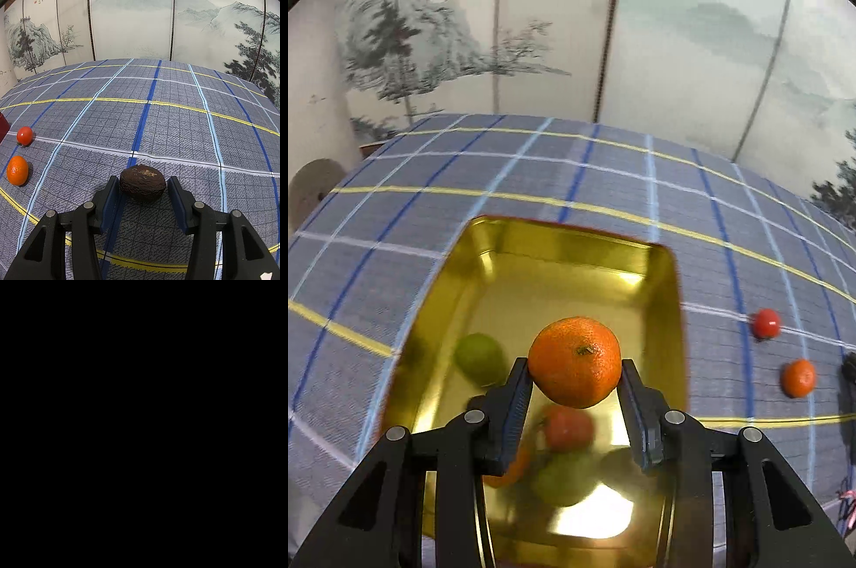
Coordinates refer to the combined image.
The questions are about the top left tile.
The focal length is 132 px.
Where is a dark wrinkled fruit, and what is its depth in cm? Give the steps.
Position in the image: (143, 185)
Opposite edges: (119, 177), (165, 188)
Span in the image = √((165 − 119)² + (188 − 177)²) = 47 px
Physical span ≈ 3.9 cm
Depth = focal length × physical span ÷ span in the image = 132 × 3.9 ÷ 47 = 11.0 cm
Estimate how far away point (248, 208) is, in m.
0.100
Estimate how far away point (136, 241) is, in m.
0.090
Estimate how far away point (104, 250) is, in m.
0.083
